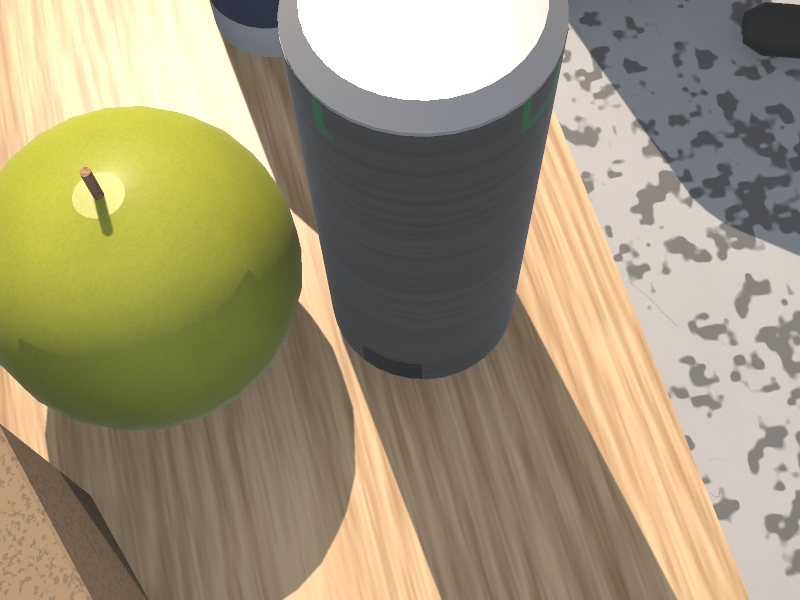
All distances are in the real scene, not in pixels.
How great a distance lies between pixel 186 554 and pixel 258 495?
0.024m

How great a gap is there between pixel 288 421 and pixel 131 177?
0.089 m

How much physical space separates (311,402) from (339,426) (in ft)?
0.036

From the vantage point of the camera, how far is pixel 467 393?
0.295 metres

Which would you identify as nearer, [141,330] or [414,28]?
[414,28]

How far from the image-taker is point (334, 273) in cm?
25.5

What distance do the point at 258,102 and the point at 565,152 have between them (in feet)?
0.330

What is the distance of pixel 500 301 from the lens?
264 millimetres

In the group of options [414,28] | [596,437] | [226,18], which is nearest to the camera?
[414,28]

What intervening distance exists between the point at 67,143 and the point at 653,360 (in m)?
0.170

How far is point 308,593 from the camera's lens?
27.3 centimetres

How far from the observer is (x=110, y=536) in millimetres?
274

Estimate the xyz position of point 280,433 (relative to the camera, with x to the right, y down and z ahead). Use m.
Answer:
(-0.034, 0.038, 0.291)

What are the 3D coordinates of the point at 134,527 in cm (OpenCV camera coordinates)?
(-7.2, 6.2, 28.1)

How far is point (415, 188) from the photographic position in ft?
0.637

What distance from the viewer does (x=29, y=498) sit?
214 millimetres

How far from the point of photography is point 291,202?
0.321 metres

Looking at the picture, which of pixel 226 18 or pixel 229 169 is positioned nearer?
pixel 229 169

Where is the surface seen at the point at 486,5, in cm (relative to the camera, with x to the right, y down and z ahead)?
(1.5, -5.2, 18.3)

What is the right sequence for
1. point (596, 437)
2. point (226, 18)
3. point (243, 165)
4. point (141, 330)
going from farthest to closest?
1. point (226, 18)
2. point (596, 437)
3. point (243, 165)
4. point (141, 330)

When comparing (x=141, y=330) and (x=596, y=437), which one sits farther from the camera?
(x=596, y=437)

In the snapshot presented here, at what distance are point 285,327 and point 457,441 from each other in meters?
0.061

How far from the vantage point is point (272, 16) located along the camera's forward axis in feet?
1.066
